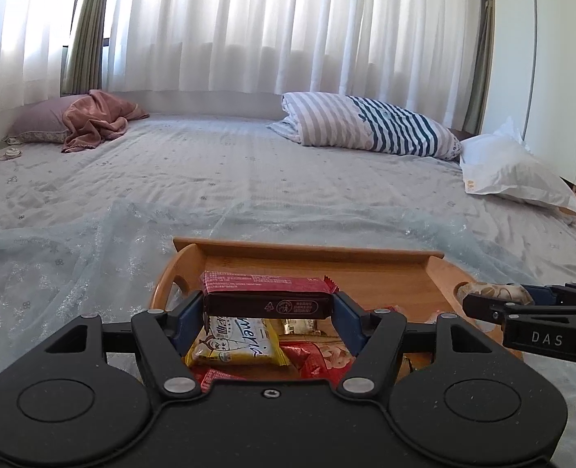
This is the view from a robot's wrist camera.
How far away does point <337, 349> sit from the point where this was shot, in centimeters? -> Roughly 21.8cm.
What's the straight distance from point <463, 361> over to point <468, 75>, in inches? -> It's about 82.5in.
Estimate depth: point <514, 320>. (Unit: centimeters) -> Close to 13.7cm.
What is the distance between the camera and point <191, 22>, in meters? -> Approximately 1.231m.
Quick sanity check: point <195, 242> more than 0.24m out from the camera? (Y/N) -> Y
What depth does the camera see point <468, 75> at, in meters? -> 1.508m.
